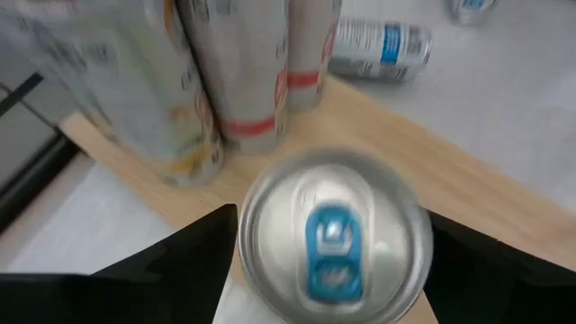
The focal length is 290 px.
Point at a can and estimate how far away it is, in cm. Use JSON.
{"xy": [335, 233], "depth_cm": 7.3}
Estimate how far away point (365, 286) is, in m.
0.07
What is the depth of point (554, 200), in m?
0.28
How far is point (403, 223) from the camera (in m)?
0.07
